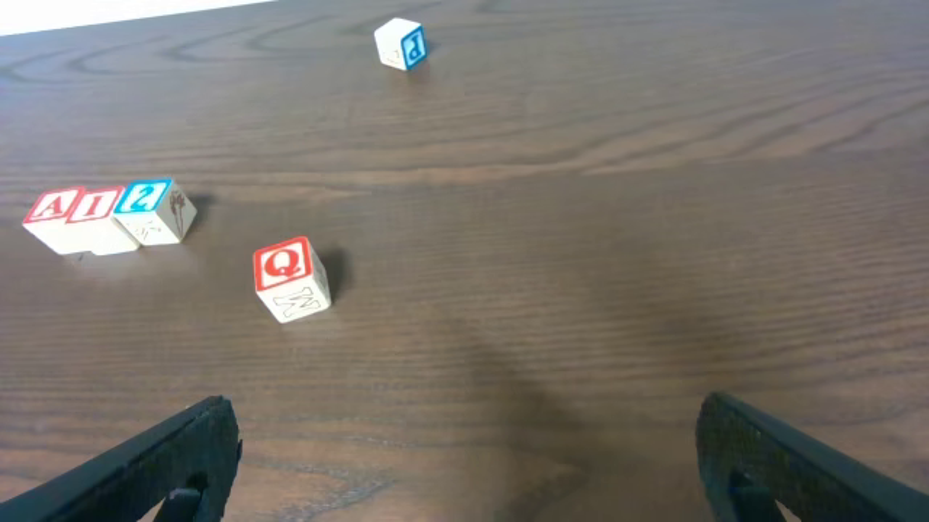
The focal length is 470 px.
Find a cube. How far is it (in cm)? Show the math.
Pixel: (292, 284)
Edges: (278, 244), (301, 316)
Size in pixels = √((301 - 278)² + (316 - 244)²) = 76 px
True size ≈ 4.1 cm
Distance = focal length · true size / size in pixels = 470 · 4.1 / 76 = 25.4 cm
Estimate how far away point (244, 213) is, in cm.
31.9
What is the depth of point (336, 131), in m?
0.366
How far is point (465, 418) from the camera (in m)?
0.215
